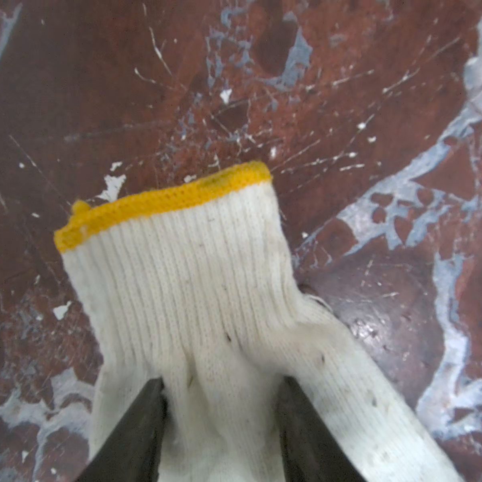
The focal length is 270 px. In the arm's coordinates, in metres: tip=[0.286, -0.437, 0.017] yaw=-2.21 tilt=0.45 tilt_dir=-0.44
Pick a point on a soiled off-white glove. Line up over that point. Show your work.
Soiled off-white glove: at (177, 258)
Going straight down, the gripper lands at: (221, 383)
Gap right in the picture ≈ -0.014 m
Gap up in the picture ≈ 0.044 m
Picture right, in the arm's axes = (cos(yaw), sin(yaw)) = (cos(-2.21), sin(-2.21)) = (-0.597, -0.803)
Picture up, in the arm's axes = (-sin(yaw), cos(yaw)) = (0.803, -0.597)
Move = gap right × picture right + gap up × picture up = -0.014 × (-0.597, -0.803) + 0.044 × (0.803, -0.597) = (0.044, -0.015) m
New position = tip + move = (0.286, -0.437) + (0.044, -0.015) = (0.330, -0.452) m
Length of the move = √(0.044² + (-0.015)²) = 0.046 m
Already lined up (within 0.02 m)? 0.046 ≥ 0.02, so no
